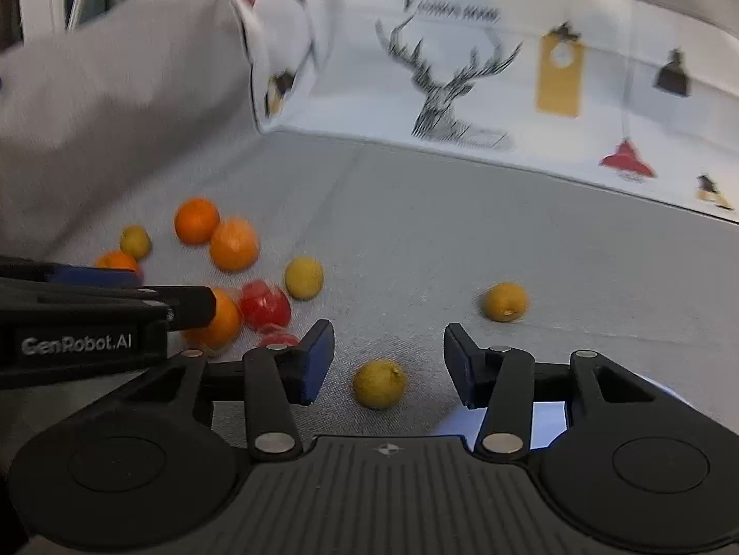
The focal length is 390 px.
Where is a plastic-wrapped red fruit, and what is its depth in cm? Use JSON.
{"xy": [262, 304], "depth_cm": 21.5}
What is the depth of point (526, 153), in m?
0.430
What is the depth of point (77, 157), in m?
0.206
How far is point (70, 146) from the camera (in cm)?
19.5
